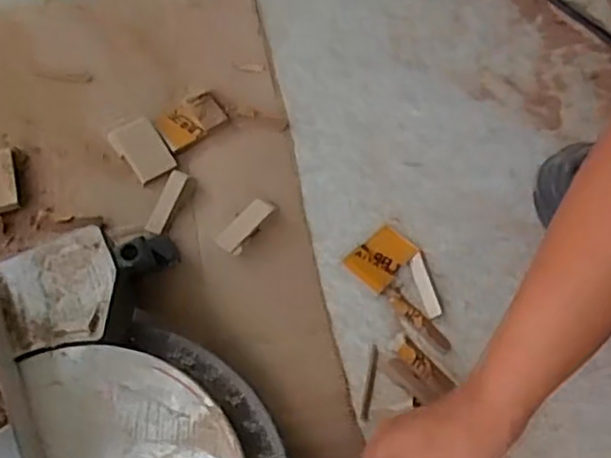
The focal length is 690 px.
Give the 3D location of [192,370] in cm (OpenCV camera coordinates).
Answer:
(-9.1, 11.4, 55.1)

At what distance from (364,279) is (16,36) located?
18.82 inches

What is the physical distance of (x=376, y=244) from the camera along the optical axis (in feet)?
2.143

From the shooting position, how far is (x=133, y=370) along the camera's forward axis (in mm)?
520

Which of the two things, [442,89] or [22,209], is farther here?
[442,89]

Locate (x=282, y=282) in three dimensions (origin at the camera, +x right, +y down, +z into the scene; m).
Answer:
(-0.022, 0.049, 0.640)

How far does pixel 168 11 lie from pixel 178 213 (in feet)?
0.880

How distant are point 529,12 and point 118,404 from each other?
61.7 centimetres

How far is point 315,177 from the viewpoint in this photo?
69.6cm

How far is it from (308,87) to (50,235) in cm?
31.1

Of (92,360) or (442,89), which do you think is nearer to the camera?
(92,360)

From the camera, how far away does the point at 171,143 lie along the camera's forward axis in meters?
0.705

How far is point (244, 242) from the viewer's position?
2.117 feet

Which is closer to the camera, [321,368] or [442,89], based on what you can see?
[321,368]

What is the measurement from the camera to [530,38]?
0.778 metres

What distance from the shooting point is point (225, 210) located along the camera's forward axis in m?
0.666

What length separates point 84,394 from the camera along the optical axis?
0.513 meters

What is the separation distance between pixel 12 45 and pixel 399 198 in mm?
459

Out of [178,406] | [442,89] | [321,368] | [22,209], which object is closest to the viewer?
[178,406]

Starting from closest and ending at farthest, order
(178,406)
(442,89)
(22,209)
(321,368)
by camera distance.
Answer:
(178,406), (321,368), (22,209), (442,89)

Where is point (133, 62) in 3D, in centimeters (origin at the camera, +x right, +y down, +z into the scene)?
(-18.8, -18.2, 74.7)

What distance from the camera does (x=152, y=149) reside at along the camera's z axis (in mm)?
695

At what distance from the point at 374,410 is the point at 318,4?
0.466 m
